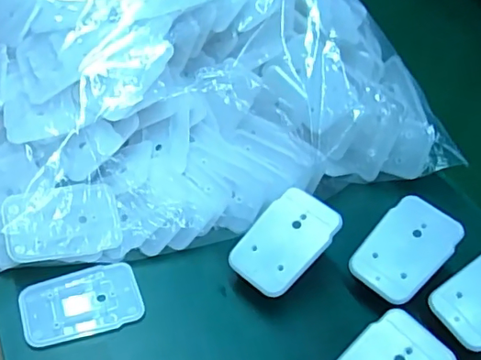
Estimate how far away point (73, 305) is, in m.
0.329
